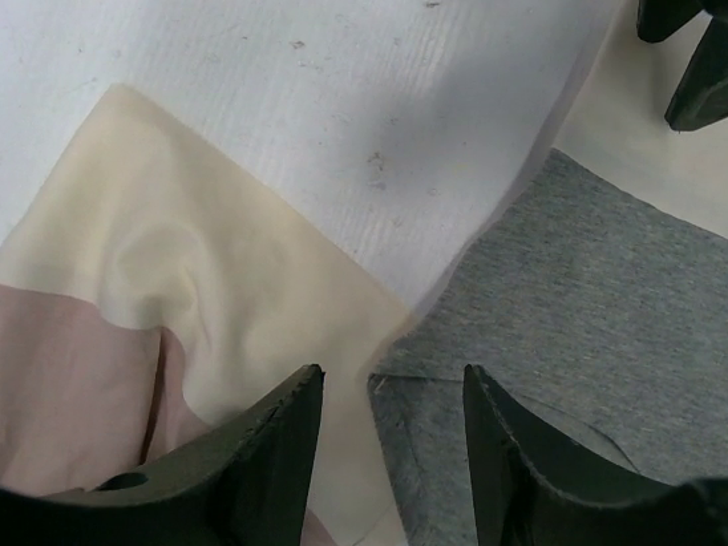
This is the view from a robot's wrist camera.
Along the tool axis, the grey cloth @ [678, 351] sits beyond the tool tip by 1.1 in.
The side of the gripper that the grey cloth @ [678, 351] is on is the right.
